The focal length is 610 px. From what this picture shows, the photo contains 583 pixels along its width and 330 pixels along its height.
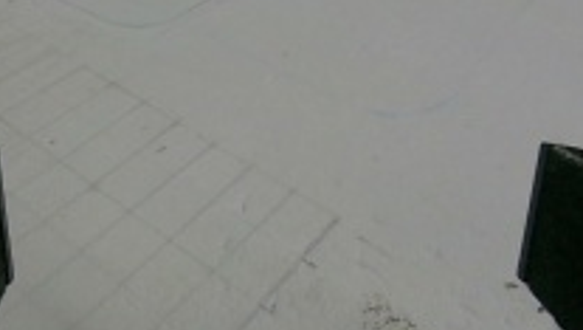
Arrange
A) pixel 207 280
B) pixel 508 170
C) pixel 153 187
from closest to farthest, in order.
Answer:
pixel 207 280 < pixel 153 187 < pixel 508 170

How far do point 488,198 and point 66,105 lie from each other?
17.4cm

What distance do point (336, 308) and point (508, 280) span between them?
0.061 metres

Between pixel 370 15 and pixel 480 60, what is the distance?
6.0cm

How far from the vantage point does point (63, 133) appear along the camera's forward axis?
0.788ft

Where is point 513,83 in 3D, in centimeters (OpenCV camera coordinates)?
(10.2, -3.8, 30.3)

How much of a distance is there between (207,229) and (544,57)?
0.200 meters

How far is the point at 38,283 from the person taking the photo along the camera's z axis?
191 mm

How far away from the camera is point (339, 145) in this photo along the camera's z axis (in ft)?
0.841

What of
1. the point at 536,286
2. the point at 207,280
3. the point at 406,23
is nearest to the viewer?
the point at 536,286

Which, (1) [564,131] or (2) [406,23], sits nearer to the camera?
(1) [564,131]

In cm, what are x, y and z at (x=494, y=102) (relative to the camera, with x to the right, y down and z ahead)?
(8.9, -2.8, 28.9)

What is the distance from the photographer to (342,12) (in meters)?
0.330

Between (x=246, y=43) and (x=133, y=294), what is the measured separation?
0.150m

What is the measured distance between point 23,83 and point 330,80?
5.48 inches

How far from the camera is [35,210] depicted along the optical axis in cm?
21.1

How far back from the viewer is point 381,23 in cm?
32.6

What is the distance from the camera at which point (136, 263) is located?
0.662 ft

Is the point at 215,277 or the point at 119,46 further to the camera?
the point at 119,46

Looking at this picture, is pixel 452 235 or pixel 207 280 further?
pixel 452 235

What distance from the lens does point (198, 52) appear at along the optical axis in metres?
0.291

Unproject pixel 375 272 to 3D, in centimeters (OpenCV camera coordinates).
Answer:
(2.8, 3.6, 21.4)

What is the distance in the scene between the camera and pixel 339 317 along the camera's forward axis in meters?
0.200
